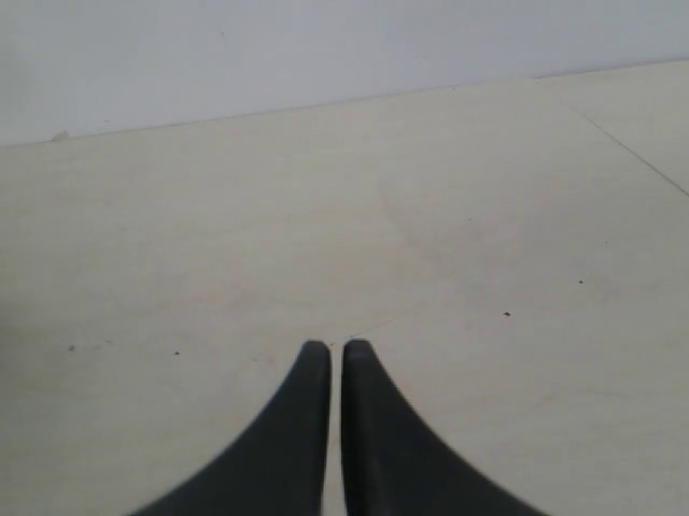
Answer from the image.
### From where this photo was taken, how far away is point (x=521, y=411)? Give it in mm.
Point (x=521, y=411) is at a depth of 294 mm.

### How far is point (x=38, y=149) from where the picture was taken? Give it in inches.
Point (x=38, y=149) sits 24.4 in from the camera.

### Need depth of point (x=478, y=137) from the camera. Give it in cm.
Seen from the camera, point (x=478, y=137) lies at a depth of 56.9 cm.

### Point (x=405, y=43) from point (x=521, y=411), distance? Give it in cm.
Point (x=405, y=43) and point (x=521, y=411) sit about 48.4 cm from each other.

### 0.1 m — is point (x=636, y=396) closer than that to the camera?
No

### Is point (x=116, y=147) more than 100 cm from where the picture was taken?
No

